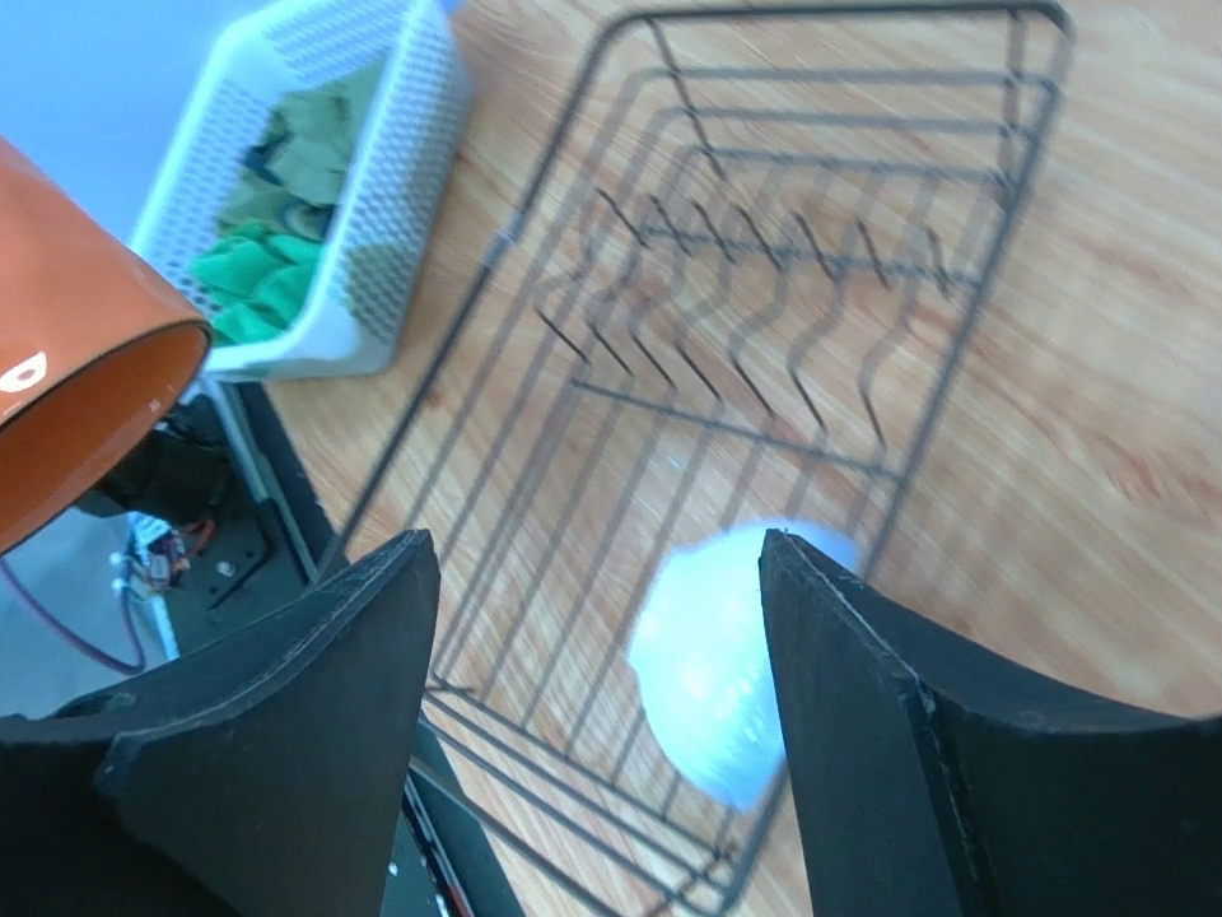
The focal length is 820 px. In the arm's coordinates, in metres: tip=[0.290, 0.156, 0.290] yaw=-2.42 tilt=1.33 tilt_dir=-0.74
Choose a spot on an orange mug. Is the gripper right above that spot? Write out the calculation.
Orange mug: pixel (1, 348)
Spot straight below the gripper: (857, 719)
Gap right in the image: about -0.097 m
Gap up in the image: about 0.036 m
Image right, in the arm's axes = (cos(yaw), sin(yaw)) = (cos(-2.42), sin(-2.42)) = (-0.751, -0.661)
Image up, in the arm's axes = (-sin(yaw), cos(yaw)) = (0.661, -0.751)
Move = gap right * image right + gap up * image up = -0.097 * (-0.751, -0.661) + 0.036 * (0.661, -0.751) = (0.097, 0.037) m
Target = tip + move = (0.290, 0.156) + (0.097, 0.037) = (0.387, 0.193) m
Distance to move = sqrt(0.097^2 + 0.037^2) = 0.104 m
Lined up (within 0.02 m)? 0.104 >= 0.02, so no
